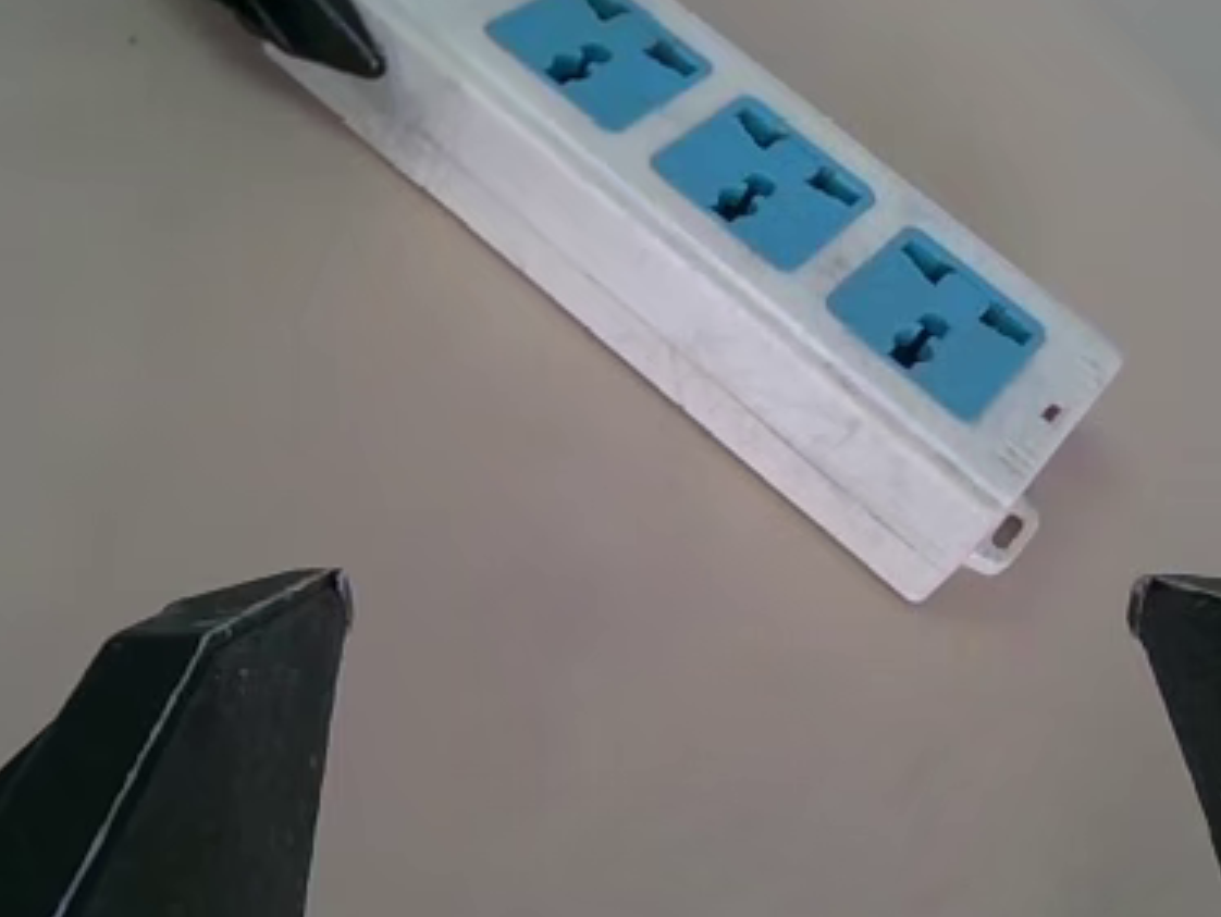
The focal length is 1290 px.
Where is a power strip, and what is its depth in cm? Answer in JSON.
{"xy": [850, 341], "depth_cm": 22.4}
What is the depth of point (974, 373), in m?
0.229
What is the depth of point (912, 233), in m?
0.243
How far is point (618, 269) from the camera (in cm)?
23.5
